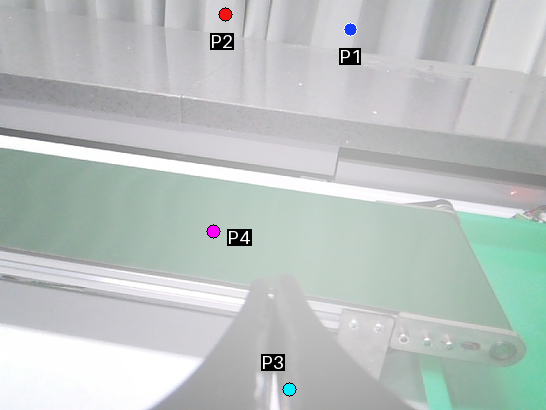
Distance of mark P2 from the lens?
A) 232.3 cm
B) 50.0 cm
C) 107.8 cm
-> C) 107.8 cm
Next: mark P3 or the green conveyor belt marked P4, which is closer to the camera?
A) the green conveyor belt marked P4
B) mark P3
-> B) mark P3
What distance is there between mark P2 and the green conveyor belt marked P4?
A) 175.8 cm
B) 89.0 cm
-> B) 89.0 cm
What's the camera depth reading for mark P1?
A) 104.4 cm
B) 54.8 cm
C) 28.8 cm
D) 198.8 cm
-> A) 104.4 cm
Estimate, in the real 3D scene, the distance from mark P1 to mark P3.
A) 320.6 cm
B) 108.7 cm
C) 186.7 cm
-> B) 108.7 cm
